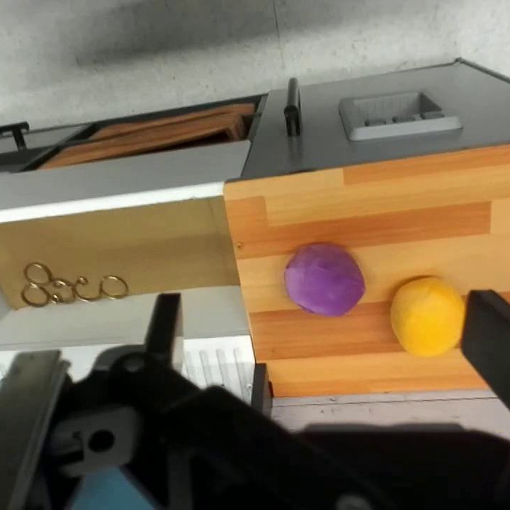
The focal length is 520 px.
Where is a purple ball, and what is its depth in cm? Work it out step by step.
Position in the image: (322, 275)
Endpoints: (285, 280), (363, 280)
Size in the image = 363 − 285 = 78 px
Actual size ≈ 6.6 cm
Distance from the camera = focal length × actual size / size in the image = 520 × 6.6 / 78 = 44.0 cm
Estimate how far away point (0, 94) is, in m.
1.046
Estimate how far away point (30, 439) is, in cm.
8.9
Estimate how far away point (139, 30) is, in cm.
96.6
